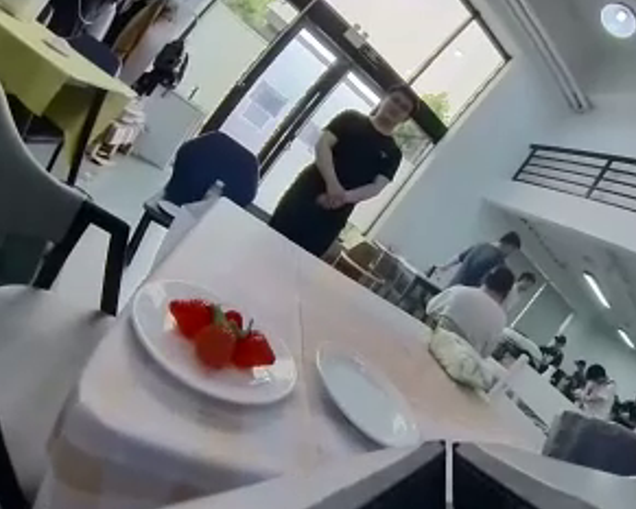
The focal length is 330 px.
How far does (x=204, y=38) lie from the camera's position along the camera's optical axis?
3.746m

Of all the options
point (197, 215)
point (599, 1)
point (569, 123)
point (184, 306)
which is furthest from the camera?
point (569, 123)

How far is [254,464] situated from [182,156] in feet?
5.613

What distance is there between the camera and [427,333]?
884 millimetres

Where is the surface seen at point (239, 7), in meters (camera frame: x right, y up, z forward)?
(-1.128, 2.867, 3.701)

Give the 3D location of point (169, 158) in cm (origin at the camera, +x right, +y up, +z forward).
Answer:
(-170.4, 106.3, 388.3)

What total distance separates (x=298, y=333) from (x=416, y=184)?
177.88 inches

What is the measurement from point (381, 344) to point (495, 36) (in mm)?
5485

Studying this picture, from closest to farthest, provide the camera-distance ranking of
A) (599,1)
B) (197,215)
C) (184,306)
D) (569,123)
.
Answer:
(184,306)
(197,215)
(599,1)
(569,123)

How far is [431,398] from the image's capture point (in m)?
0.469

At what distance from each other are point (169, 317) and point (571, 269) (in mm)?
5699

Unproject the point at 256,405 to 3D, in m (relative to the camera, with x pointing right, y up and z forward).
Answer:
(-0.053, -0.114, 0.255)

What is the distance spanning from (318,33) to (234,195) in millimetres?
3309

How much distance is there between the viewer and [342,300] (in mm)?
672

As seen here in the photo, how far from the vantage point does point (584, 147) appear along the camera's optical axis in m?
3.665

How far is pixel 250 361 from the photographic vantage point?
284 mm

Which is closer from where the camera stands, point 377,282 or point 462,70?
point 377,282

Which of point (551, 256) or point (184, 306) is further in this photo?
point (551, 256)

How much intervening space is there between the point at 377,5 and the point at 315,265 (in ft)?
14.843

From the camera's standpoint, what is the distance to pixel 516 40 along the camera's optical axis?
4044mm

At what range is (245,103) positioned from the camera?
4147 millimetres

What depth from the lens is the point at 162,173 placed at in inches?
149.43

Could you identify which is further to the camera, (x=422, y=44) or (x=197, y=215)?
(x=422, y=44)
